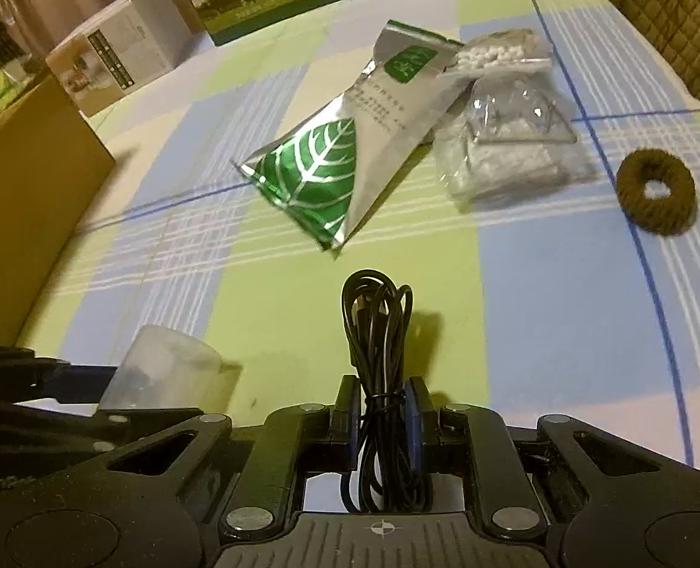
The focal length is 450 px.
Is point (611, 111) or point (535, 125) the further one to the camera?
point (611, 111)

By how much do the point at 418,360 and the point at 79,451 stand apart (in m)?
0.137

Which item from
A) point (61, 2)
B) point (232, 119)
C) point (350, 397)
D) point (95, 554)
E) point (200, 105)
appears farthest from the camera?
point (61, 2)

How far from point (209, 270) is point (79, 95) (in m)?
0.540

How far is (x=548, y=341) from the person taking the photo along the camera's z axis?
0.565 feet

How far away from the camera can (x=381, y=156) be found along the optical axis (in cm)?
25.1

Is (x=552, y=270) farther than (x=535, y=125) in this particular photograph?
No

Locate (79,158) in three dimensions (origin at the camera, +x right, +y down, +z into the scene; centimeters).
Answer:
(-28.2, -12.7, 39.6)

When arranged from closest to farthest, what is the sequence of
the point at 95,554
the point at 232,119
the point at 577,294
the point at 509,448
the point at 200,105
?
the point at 95,554
the point at 509,448
the point at 577,294
the point at 232,119
the point at 200,105

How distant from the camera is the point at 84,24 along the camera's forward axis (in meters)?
0.542

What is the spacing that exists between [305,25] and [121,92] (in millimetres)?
318

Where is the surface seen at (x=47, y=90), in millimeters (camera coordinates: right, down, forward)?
(-305, -188, 345)

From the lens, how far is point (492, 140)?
8.23 inches

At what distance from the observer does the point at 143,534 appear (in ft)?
0.165

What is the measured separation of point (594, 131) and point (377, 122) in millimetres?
130

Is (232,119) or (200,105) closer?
(232,119)

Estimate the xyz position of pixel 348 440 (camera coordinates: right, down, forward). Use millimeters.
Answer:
(-1, 33, 93)

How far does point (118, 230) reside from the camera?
1.167 feet

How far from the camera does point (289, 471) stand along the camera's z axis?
7.0cm

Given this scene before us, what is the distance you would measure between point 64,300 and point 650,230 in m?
0.414

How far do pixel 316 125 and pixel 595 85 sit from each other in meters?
0.190

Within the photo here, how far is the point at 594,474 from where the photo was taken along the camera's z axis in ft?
0.201

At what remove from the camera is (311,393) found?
199 mm
